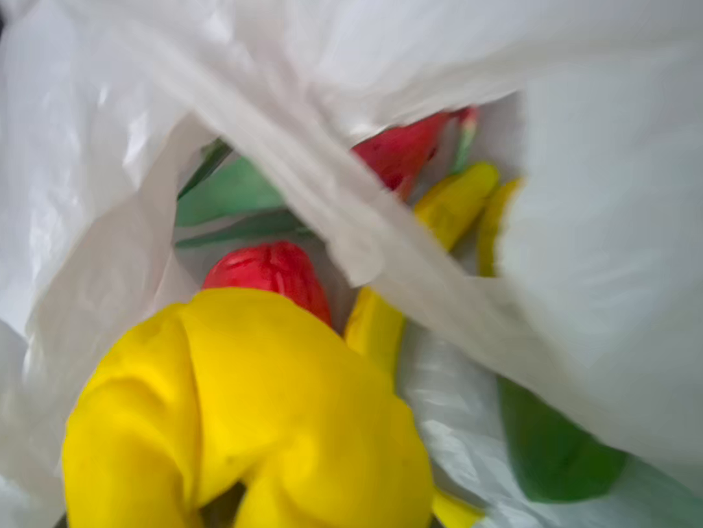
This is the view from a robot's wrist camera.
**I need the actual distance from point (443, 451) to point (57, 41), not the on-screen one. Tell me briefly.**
About 0.214 meters, straight-line.

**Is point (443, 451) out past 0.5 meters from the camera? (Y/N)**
N

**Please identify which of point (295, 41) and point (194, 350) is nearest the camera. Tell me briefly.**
Point (194, 350), it seems.

